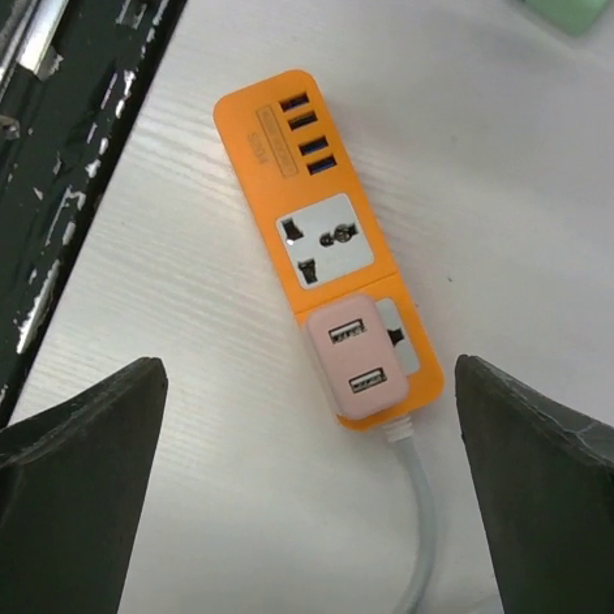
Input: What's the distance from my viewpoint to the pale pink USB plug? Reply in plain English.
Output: The camera sees the pale pink USB plug at a depth of 19.4 centimeters.
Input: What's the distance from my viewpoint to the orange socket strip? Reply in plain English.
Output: The camera sees the orange socket strip at a depth of 24.7 centimeters.
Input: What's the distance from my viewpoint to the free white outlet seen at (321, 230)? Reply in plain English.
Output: The camera sees the free white outlet seen at (321, 230) at a depth of 24.3 centimeters.
